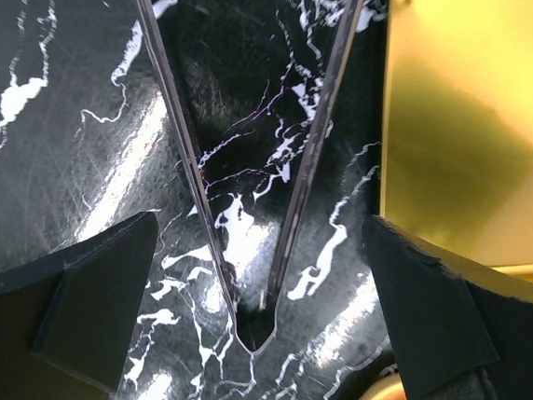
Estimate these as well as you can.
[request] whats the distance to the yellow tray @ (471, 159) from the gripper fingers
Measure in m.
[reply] Roughly 0.129 meters.
